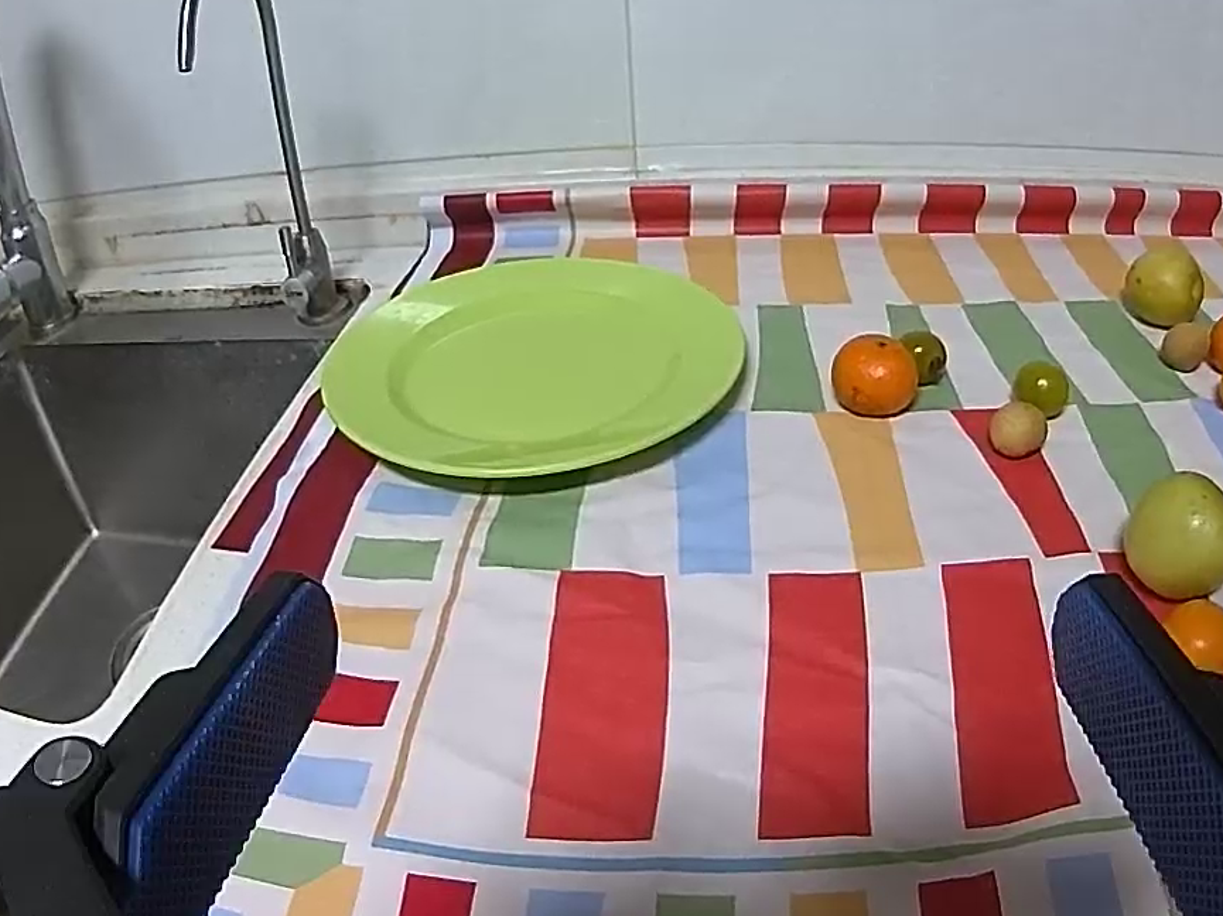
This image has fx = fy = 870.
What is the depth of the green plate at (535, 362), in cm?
45.1
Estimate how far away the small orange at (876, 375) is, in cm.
42.5
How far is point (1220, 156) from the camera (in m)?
0.604
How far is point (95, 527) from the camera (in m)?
0.637
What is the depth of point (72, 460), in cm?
60.4
